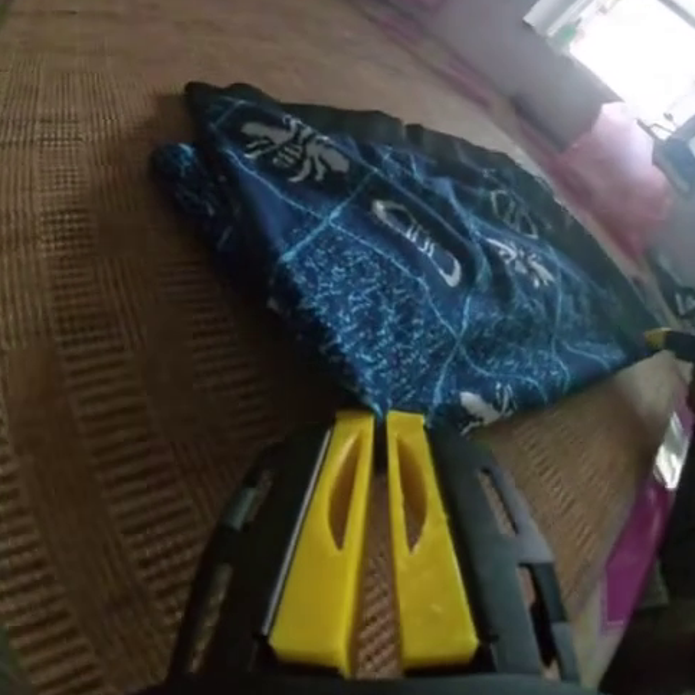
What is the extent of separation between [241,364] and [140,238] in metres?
0.13

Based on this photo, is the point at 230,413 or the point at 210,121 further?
the point at 210,121

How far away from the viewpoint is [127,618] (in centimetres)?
15.6

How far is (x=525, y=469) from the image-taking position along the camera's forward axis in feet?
1.15

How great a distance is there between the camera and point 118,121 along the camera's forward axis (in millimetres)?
337

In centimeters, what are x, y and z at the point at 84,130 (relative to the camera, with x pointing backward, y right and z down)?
(-30.8, -24.2, -20.6)

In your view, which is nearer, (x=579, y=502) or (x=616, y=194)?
(x=579, y=502)

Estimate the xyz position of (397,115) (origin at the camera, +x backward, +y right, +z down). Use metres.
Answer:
(-0.681, 0.083, -0.421)

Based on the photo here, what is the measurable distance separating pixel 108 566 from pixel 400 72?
3.632ft

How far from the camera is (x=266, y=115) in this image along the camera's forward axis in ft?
1.22

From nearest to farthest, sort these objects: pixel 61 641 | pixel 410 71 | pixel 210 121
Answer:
pixel 61 641
pixel 210 121
pixel 410 71

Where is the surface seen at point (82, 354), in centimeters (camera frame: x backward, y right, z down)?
(-21.9, -15.9, -0.1)

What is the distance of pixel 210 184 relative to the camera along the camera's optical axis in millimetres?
308

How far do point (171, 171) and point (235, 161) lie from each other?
53 millimetres

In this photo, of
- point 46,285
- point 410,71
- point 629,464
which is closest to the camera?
point 46,285

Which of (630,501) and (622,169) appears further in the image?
(622,169)

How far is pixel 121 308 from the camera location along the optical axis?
0.25 metres

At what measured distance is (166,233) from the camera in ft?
0.97

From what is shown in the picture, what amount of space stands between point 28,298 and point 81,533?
149 millimetres

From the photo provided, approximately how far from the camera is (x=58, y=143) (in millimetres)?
287

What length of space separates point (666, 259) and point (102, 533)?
6.152 ft

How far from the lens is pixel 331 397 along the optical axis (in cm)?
28.9

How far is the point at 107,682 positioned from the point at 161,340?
199 millimetres
